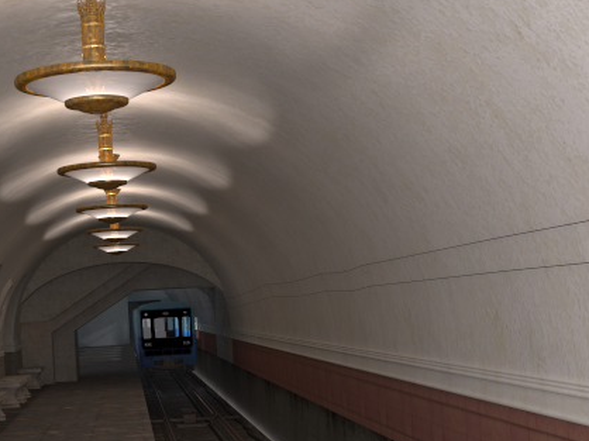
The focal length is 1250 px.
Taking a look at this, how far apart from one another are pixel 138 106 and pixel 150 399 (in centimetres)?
2705

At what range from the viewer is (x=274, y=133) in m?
12.5

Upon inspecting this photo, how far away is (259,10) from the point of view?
863cm

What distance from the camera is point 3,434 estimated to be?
62.3 feet

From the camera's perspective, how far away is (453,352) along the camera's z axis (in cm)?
1074

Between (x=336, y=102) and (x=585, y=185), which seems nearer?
(x=585, y=185)

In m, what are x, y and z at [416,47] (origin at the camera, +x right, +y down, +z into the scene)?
(0.72, -1.03, 7.71)

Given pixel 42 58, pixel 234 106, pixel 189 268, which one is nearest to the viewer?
pixel 42 58

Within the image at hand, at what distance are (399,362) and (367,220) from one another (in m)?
1.52

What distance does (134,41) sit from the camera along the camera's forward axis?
1021 cm

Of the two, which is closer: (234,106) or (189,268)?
(234,106)

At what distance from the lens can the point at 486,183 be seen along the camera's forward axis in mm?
8491

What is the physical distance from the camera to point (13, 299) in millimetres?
30330

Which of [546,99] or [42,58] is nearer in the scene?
[546,99]

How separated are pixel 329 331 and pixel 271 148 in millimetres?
4365

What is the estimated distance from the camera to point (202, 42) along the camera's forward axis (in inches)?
394

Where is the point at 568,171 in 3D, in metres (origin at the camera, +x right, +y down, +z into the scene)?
(1.49, -0.26, 7.11)

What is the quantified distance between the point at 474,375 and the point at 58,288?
23386 mm

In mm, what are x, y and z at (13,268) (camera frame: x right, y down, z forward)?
(-5867, 983, 25712)

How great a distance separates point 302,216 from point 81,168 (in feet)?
12.9

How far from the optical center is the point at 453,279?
1030 centimetres

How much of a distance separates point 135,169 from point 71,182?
24.9ft

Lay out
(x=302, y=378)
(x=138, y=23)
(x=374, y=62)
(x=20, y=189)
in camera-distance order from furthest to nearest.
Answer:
(x=302, y=378) → (x=20, y=189) → (x=138, y=23) → (x=374, y=62)
